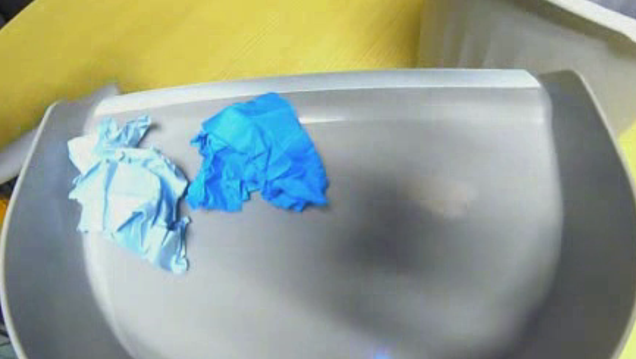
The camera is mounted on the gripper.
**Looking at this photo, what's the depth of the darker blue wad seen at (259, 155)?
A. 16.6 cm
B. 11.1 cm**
A

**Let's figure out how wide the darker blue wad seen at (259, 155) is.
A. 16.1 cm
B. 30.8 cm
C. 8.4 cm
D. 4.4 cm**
D

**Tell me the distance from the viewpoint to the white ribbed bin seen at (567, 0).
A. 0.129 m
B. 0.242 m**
A

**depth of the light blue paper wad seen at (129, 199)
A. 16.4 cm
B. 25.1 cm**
A

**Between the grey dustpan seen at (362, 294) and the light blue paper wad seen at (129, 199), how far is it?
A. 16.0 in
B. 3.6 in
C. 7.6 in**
B

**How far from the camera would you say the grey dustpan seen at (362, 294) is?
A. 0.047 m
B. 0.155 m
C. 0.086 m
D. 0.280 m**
B

